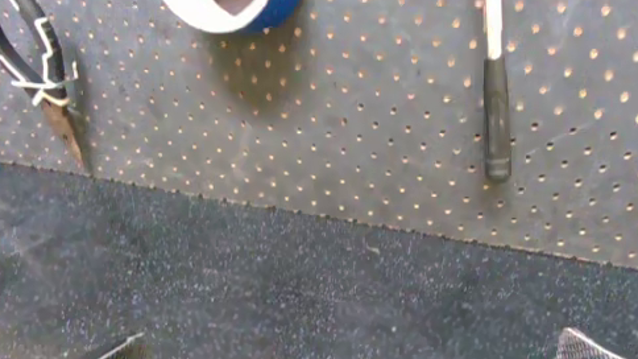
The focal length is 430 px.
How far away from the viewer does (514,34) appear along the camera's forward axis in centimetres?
28.3

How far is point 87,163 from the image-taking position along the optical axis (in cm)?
47.1

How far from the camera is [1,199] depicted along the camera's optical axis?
17.30 inches

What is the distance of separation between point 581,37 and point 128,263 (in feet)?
1.20

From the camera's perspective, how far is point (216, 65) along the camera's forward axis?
1.232 ft

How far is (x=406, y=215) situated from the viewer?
14.33 inches

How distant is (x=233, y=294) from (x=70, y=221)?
7.47 inches

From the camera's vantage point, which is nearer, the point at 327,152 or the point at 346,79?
the point at 346,79

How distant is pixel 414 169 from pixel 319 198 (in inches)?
3.60

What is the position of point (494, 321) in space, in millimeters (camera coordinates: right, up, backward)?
(119, -96, -277)

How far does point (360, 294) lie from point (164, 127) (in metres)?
0.24

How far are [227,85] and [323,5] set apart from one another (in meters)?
0.11

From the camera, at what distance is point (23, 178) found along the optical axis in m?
0.48

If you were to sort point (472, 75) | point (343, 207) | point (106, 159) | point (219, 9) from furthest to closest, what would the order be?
point (106, 159) → point (343, 207) → point (219, 9) → point (472, 75)

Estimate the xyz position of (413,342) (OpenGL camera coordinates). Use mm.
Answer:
(60, -104, -266)

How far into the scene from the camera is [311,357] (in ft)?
0.86

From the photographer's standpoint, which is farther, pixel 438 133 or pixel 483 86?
pixel 438 133

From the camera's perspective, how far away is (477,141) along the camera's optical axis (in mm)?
319

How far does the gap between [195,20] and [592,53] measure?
10.35 inches

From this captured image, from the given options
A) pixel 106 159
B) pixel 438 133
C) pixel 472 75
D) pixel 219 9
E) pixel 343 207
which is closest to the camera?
pixel 472 75

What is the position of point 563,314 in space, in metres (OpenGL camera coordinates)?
(0.168, -0.093, -0.277)

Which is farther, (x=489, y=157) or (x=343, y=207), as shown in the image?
(x=343, y=207)

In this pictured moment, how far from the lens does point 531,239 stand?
0.33 metres
